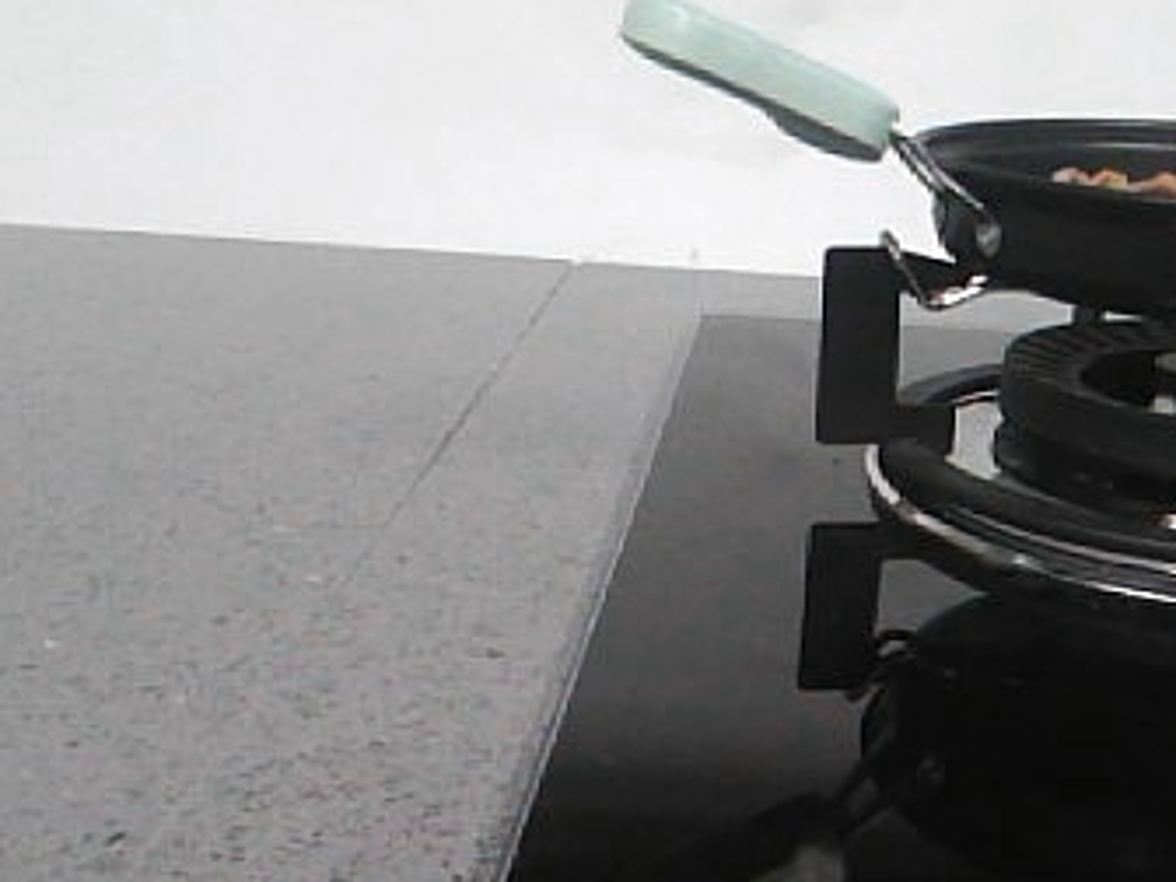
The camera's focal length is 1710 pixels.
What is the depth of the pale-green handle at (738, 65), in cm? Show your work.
True size: about 6.4 cm
Endpoints: (624, 8), (893, 143)
Size in the image = sqrt((893 - 624)^2 + (143 - 8)^2) = 301 px
Distance from the camera = focal length * true size / size in the image = 1710 * 6.4 / 301 = 36.4 cm
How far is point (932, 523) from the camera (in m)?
0.417
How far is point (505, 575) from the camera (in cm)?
40.0
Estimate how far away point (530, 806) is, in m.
0.292
